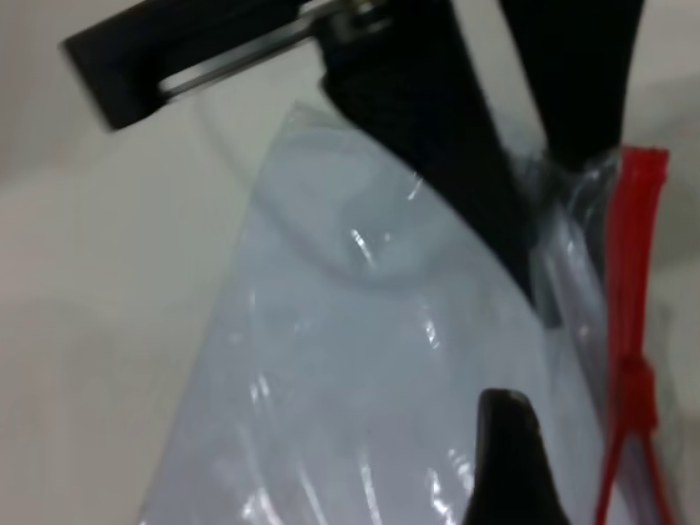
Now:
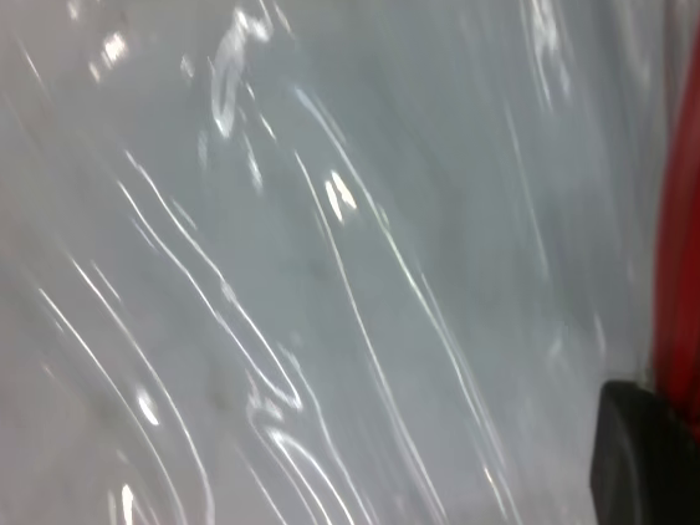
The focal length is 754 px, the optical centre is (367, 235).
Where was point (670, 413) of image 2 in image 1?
on the gripper
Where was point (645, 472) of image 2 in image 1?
on the gripper
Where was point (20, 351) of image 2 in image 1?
out of view
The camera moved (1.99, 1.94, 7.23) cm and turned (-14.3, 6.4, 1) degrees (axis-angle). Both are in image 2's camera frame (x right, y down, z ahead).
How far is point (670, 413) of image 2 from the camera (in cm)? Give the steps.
Match in image 1: it moves with the camera, so can't triangulate
Depth ~ 11.3 cm
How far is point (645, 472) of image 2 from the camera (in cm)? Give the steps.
Match in image 1: it moves with the camera, so can't triangulate
Depth ~ 10.7 cm
